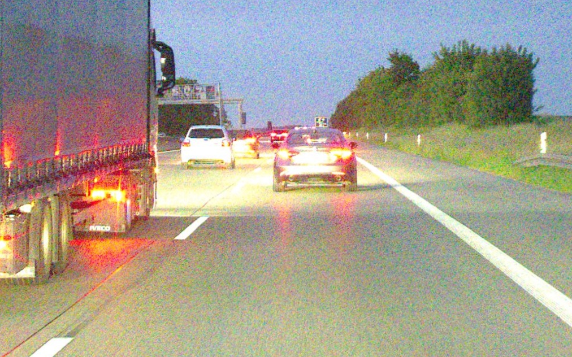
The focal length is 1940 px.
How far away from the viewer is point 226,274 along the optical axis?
792 inches

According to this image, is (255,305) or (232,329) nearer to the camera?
(232,329)

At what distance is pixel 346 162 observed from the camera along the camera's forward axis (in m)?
41.4

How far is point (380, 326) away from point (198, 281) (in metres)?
4.70

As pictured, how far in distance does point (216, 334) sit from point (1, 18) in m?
2.83

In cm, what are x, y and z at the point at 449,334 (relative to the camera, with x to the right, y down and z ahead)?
(122, 115, 1442)

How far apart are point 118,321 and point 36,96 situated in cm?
229

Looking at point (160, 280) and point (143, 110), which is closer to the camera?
point (160, 280)

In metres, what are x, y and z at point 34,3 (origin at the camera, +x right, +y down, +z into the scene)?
(-1.83, -1.27, 14.07)

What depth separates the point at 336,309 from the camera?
53.7 ft

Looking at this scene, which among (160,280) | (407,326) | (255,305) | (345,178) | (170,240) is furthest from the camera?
(345,178)

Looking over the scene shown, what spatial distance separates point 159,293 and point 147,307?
1.39 metres

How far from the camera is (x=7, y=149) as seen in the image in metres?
15.1

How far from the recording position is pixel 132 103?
2417cm

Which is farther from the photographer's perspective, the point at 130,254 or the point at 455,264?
the point at 130,254

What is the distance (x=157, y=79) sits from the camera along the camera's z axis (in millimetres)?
27768

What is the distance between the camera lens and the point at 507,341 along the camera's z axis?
13.9m

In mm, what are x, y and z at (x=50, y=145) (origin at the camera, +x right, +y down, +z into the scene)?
(-2095, -291, 17289)

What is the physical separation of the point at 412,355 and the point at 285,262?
8.77m

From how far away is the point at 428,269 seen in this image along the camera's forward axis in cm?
2046

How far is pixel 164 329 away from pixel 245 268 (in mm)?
6143

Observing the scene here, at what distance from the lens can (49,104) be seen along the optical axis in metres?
17.2

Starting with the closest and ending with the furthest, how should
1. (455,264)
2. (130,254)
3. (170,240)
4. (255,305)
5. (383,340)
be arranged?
(383,340), (255,305), (455,264), (130,254), (170,240)
